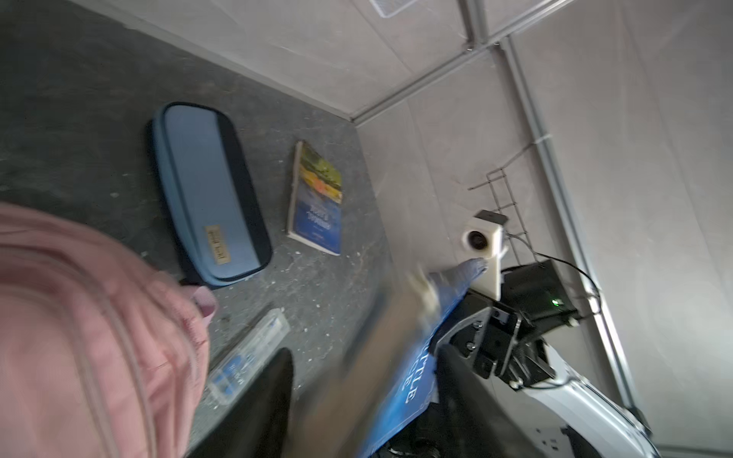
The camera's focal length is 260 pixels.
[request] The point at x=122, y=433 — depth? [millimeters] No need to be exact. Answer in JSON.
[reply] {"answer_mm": 195}
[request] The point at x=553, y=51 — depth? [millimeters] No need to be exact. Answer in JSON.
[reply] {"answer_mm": 623}
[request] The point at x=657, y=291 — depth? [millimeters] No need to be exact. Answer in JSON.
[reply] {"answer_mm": 567}
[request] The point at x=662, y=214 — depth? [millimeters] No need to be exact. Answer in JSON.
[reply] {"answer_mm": 554}
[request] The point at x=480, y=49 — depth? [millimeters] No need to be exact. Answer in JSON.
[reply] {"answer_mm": 694}
